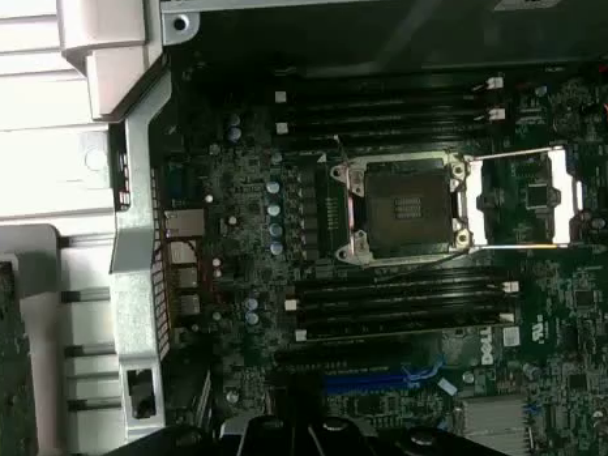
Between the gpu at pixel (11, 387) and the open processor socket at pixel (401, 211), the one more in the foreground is the gpu.
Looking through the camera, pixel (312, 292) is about 35.1 cm away.
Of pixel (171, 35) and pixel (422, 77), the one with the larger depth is pixel (422, 77).
